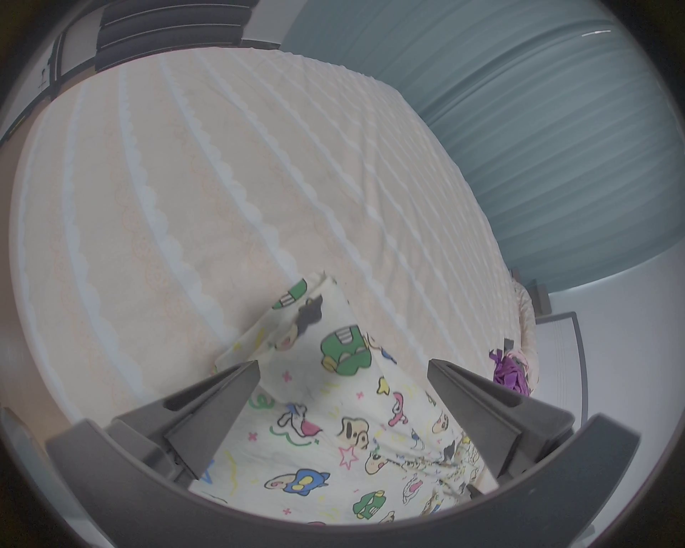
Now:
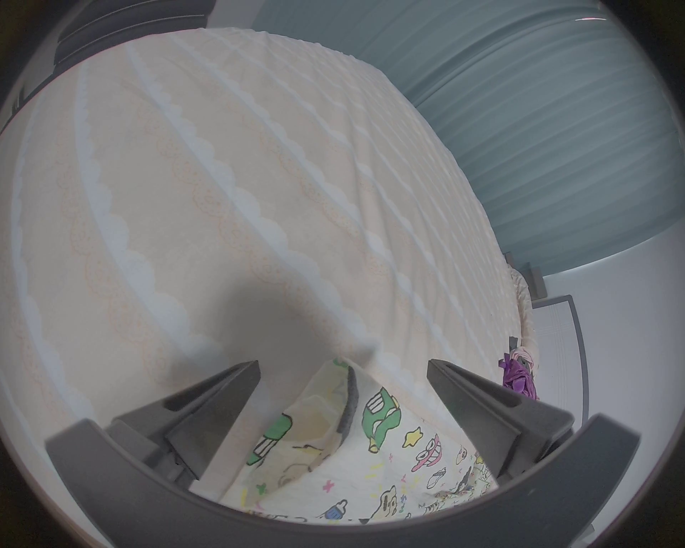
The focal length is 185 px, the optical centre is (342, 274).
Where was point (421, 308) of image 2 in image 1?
[404, 263]
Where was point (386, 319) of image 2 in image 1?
[375, 258]
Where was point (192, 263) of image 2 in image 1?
[266, 194]
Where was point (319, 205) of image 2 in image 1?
[336, 183]
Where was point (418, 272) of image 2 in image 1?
[404, 240]
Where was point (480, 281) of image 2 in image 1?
[471, 274]
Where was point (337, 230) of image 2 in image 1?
[347, 199]
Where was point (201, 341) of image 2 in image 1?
[264, 230]
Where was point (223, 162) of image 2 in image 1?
[283, 151]
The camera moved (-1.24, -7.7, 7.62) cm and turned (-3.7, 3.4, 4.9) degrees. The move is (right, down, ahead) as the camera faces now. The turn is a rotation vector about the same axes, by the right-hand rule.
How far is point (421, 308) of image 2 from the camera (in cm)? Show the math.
Same point in image 1: (404, 263)
Lens distortion: small
With the camera's turn undone = (404, 263) rotated by (3.7, -3.4, -4.9) degrees = (391, 247)
Parallax in y = 247 - 308 = -61 px
Pixels from centre = 247 - 274 = -27 px
Depth = (focal length × move down - pixels from centre × move ahead) / parallax = (185 × (-7.7) - (-27) × 7.62) / (-61) = (-1424.5 - (-205.74)) / (-61) = -1218.76 / (-61) = 20.0 cm
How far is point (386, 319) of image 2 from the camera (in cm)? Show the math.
Same point in image 1: (375, 258)
Lens distortion: small
With the camera's turn undone = (375, 258) rotated by (3.7, -3.4, -4.9) degrees = (362, 244)
Parallax in y = 244 - 319 = -75 px
Pixels from centre = 244 - 274 = -30 px
Depth = (focal length × move down - pixels from centre × move ahead) / parallax = (185 × (-7.7) - (-30) × 7.62) / (-75) = (-1424.5 - (-228.6)) / (-75) = -1195.9 / (-75) = 15.9 cm
